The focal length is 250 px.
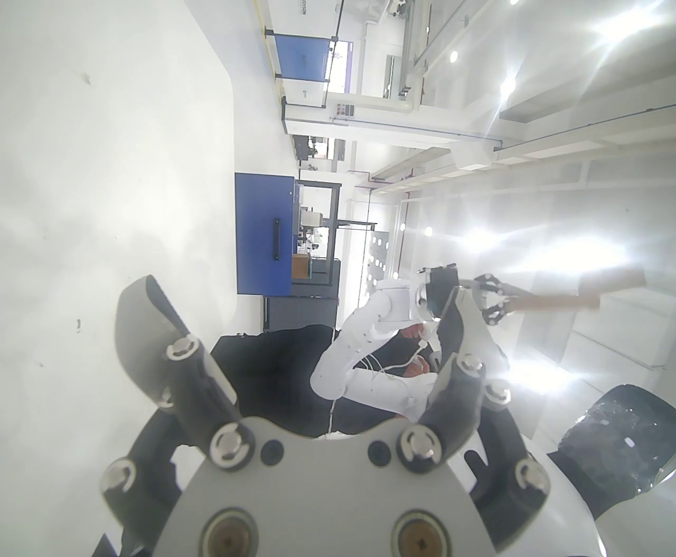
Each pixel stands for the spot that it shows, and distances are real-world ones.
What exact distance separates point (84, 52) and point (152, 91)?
4.23 inches

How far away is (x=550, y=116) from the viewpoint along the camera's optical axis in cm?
402.1

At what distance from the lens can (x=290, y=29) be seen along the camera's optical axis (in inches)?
138.89

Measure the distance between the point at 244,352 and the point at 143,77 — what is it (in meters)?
0.870

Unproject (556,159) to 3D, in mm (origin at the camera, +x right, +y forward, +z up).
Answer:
(3833, 3989, 2001)

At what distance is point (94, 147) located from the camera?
0.207 meters

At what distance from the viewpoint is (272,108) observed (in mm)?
4580

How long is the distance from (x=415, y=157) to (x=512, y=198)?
9.247 ft

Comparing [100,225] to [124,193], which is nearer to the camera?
[100,225]

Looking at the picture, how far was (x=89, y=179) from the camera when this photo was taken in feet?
0.674

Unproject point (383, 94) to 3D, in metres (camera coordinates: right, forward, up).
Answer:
(1.292, 5.748, 4.295)

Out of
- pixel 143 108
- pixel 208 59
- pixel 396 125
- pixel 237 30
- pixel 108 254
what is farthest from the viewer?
pixel 396 125

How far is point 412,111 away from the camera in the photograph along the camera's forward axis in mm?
5266

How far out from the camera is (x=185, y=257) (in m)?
0.398

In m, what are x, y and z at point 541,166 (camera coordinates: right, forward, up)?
(3.727, 4.196, 1.960)

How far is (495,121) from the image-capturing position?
15.121 feet

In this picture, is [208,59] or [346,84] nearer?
[208,59]

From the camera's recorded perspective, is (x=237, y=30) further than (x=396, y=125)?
No

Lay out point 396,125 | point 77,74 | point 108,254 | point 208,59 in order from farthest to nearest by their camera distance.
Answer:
point 396,125 > point 208,59 > point 108,254 > point 77,74

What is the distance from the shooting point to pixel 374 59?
17.735 feet

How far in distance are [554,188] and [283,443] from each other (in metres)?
5.648

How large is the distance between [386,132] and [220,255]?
6.003m

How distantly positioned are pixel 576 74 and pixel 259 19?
451.6 centimetres
